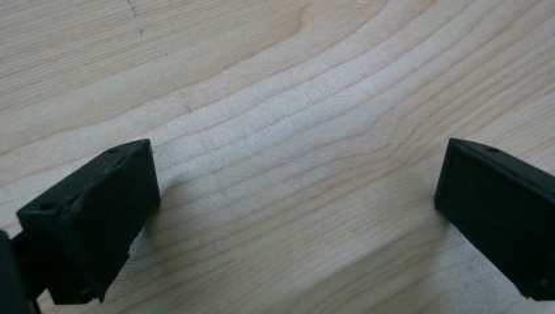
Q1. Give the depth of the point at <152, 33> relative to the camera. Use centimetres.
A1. 12.3 cm.

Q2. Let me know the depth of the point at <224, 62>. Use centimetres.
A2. The point at <224, 62> sits about 11.8 cm away.

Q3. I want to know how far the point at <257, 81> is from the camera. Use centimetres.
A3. I'd say 11.5 cm.

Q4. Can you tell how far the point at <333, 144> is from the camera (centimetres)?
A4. It's roughly 10.6 cm from the lens.

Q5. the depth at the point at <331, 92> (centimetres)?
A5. It's about 11.4 cm away.

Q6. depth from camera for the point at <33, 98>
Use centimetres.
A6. Somewhere near 11.0 cm.

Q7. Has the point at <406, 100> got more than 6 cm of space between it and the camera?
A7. yes

